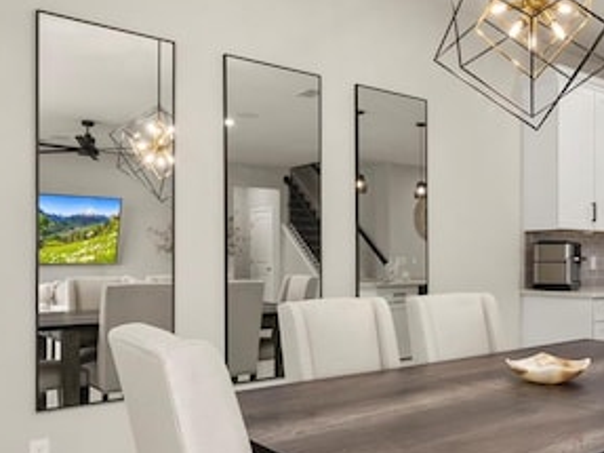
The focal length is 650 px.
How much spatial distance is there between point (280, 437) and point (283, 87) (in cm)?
230

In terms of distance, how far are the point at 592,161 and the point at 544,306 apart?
1.12 metres

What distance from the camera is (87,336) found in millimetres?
2953

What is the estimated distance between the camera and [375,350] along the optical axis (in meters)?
2.47

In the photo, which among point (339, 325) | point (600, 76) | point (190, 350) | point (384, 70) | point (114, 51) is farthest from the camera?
point (600, 76)

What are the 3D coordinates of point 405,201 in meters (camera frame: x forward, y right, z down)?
(3.82, 0.62, -0.15)

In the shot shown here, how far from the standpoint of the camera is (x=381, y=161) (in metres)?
3.74

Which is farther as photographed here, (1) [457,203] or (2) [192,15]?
(1) [457,203]

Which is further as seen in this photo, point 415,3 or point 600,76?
point 600,76

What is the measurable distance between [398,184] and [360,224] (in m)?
0.37

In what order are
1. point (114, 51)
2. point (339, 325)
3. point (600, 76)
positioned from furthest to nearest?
1. point (600, 76)
2. point (114, 51)
3. point (339, 325)

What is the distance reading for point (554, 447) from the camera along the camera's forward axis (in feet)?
4.14

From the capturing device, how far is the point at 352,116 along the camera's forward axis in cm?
368

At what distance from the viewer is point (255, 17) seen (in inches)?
136

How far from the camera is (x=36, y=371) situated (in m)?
2.84

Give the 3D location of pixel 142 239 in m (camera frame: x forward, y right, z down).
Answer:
(3.08, -0.67, 0.06)

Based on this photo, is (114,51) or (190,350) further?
(114,51)

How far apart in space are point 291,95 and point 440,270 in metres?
1.37

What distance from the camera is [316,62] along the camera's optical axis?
3607 mm

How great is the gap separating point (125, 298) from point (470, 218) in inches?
85.7

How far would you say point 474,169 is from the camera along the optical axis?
419 cm

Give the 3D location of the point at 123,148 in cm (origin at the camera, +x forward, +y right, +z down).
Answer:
(308, -74, -33)

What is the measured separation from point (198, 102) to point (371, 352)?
1502 millimetres
